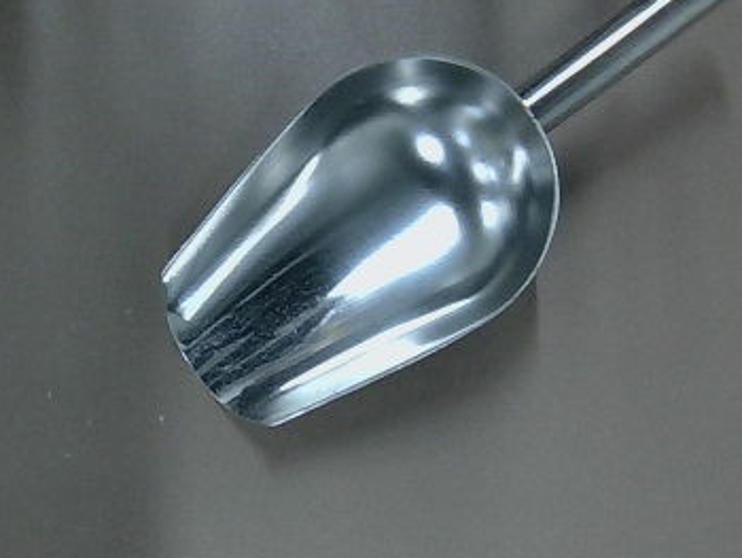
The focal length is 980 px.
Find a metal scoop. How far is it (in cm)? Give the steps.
Position in the image: (367, 236)
Endpoints: (425, 58), (544, 256)
Size in the image = √((544 - 425)² + (256 - 58)²) = 231 px
True size ≈ 7.6 cm
Distance from the camera = focal length × true size / size in the image = 980 × 7.6 / 231 = 32.2 cm
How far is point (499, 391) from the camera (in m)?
0.36
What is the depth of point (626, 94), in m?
0.36
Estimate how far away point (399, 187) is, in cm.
33.7
